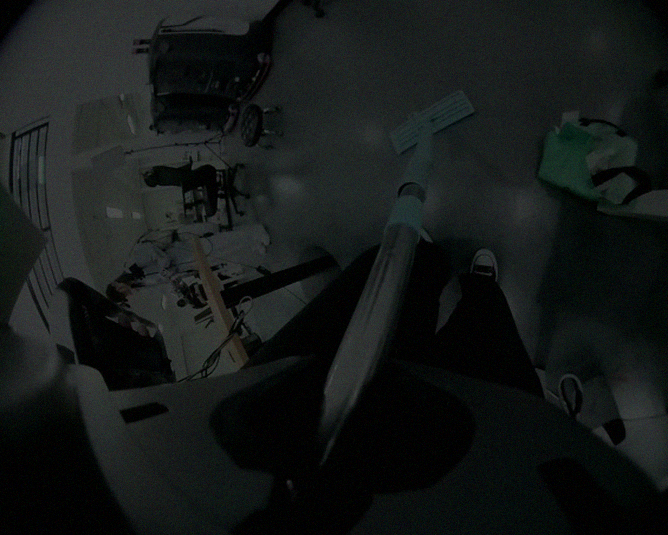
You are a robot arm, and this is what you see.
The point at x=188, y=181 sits 1.48 meters from the camera.
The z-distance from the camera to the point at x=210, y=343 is 5.16 meters.
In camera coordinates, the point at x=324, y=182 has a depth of 1.04 meters.
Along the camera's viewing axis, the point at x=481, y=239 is 0.55 meters out.
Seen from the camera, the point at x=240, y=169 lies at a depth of 1.85 meters.
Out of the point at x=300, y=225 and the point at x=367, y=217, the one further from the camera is the point at x=300, y=225.
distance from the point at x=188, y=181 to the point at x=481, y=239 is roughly 2.41 meters
